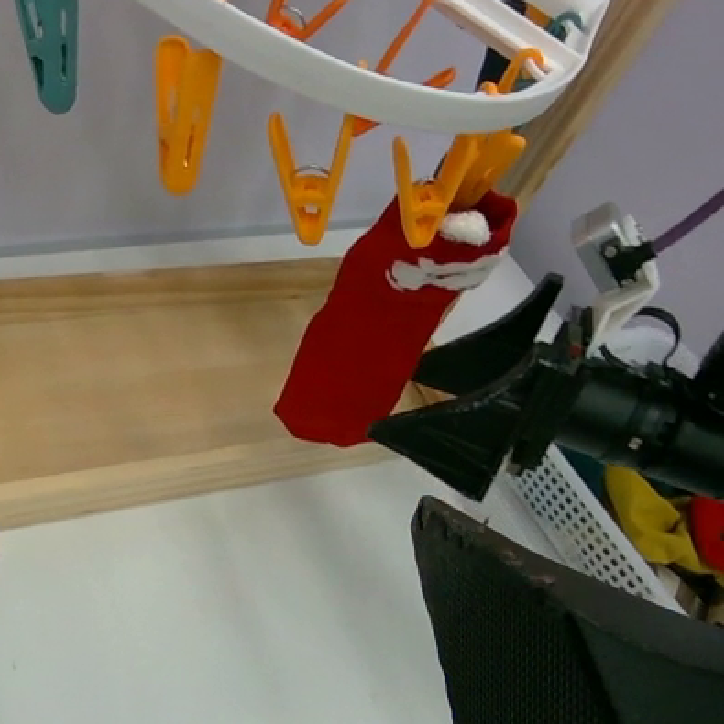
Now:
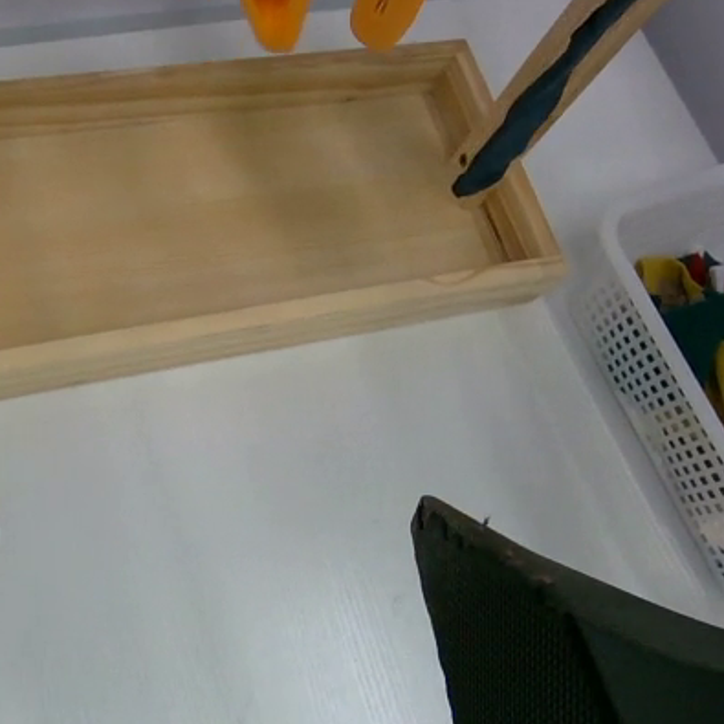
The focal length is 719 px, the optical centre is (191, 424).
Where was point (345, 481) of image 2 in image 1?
[319, 593]
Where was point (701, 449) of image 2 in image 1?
[606, 551]
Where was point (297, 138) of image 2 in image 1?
[257, 324]
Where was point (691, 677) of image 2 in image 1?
on the gripper
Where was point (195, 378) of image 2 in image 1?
[185, 509]
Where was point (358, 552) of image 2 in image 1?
[336, 655]
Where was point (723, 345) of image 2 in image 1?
[606, 467]
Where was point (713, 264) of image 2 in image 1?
hidden
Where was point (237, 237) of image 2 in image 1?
[214, 397]
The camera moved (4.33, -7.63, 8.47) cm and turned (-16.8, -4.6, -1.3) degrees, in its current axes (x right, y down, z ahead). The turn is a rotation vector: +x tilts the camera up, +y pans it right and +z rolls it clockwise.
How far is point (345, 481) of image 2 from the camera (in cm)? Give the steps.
Same point in image 1: (319, 593)
Lens distortion: small
Without the rotation = (319, 593) rotated by (16.8, 4.6, 1.3) degrees = (374, 384)
Shift in y = 384 - 481 = -97 px
Pixels from centre = 384 - 424 = -40 px
Depth = (focal length * move down - pixels from centre * move ahead) / shift = (719 * (-7.63) - (-40) * 8.47) / (-97) = (-5485.97 - (-338.8)) / (-97) = -5147.17 / (-97) = 53.1 cm
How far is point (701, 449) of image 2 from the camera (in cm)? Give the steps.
Same point in image 1: (606, 551)
Lens distortion: too large to triangulate
Depth by eye: about 49.6 cm
